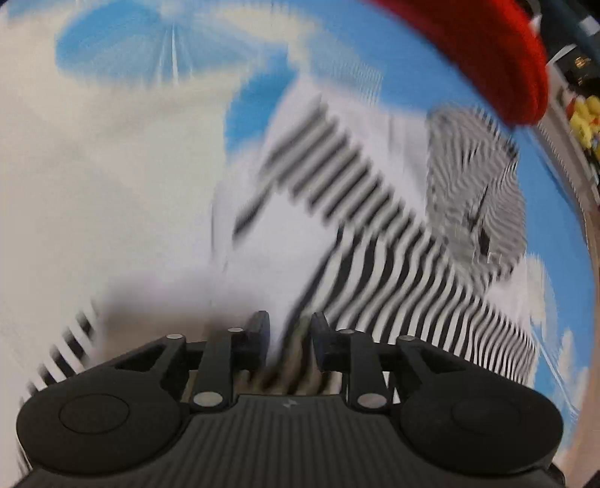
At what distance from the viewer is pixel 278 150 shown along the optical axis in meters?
0.210

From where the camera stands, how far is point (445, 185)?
0.913 ft

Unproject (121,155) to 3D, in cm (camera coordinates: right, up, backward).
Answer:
(-13.3, 7.2, -17.7)

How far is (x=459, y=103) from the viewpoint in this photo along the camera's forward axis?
0.398 meters

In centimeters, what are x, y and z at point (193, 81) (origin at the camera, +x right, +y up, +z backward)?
(-9.2, 15.6, -21.4)

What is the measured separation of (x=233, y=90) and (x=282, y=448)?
0.266m

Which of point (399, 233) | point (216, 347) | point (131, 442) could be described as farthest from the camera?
point (399, 233)

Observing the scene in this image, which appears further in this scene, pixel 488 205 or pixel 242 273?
pixel 488 205

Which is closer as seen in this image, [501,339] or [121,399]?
[121,399]

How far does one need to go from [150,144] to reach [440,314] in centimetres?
30.6

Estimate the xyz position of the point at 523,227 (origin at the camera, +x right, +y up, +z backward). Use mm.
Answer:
(353, 33, -315)

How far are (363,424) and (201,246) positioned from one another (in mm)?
163

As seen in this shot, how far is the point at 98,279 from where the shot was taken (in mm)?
154

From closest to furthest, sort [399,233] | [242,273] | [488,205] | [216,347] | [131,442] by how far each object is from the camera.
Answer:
[131,442] < [216,347] < [242,273] < [399,233] < [488,205]

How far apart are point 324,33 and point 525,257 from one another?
43.2cm

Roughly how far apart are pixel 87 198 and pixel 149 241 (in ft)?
0.205

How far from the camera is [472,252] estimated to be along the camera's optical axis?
0.277 metres

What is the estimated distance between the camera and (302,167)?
21.6cm

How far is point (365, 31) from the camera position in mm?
352

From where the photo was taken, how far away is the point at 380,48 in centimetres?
34.9

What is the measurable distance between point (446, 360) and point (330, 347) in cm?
4.3

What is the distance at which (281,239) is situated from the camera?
0.209 meters
